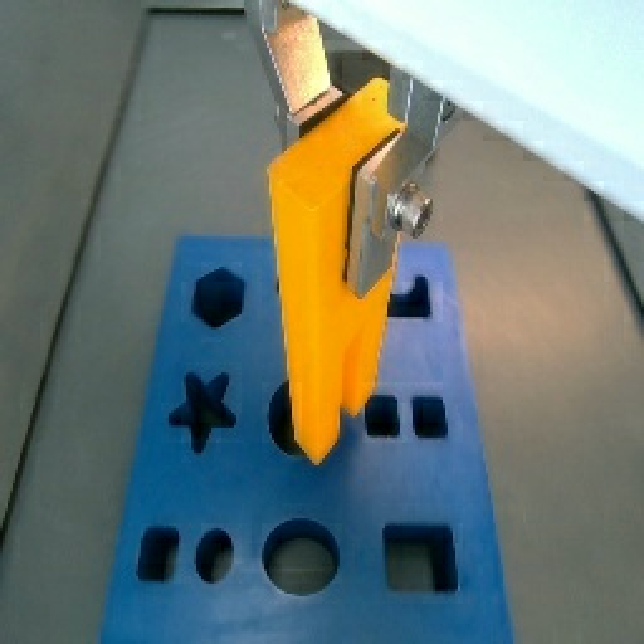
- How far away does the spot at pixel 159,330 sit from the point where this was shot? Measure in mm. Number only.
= 291
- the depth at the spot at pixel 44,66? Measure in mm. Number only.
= 398
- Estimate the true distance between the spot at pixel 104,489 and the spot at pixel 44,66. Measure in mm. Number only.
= 331
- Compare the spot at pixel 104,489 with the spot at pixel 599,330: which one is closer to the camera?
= spot at pixel 104,489
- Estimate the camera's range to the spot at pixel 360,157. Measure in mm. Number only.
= 122
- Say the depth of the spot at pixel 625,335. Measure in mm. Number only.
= 358
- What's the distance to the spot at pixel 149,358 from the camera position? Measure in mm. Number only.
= 337
